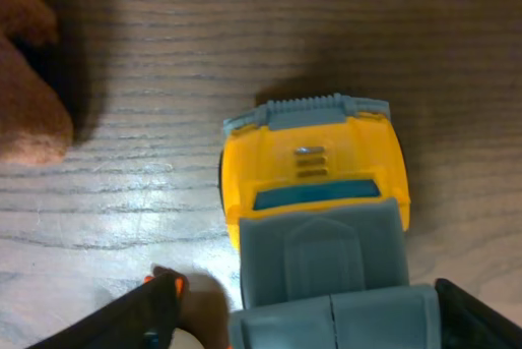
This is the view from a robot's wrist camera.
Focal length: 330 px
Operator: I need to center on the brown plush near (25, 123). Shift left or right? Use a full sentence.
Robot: The lateral correction needed for the brown plush near (25, 123) is to the left.
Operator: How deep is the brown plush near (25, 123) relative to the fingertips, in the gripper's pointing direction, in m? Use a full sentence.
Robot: The remaining forward travel before the fingers are even with the brown plush near (25, 123) is 0.03 m.
